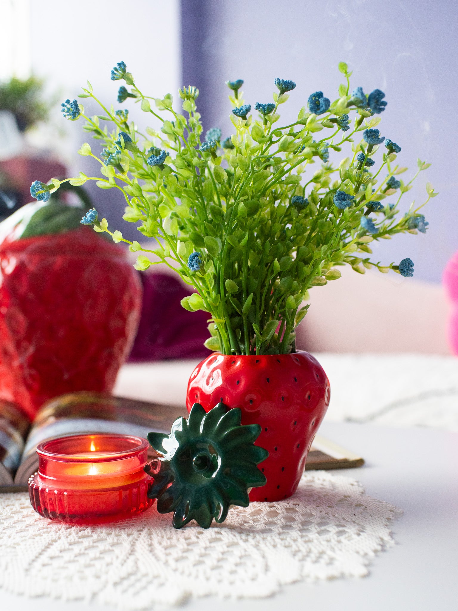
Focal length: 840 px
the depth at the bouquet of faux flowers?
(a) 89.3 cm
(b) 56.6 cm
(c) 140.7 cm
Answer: (b)
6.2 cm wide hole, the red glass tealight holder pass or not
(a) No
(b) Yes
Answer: (a)
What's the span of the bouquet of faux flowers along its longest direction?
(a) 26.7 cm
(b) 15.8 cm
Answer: (a)
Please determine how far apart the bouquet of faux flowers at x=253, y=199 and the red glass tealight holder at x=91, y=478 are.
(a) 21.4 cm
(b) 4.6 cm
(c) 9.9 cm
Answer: (a)
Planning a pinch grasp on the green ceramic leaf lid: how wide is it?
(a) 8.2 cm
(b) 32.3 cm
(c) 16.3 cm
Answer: (a)
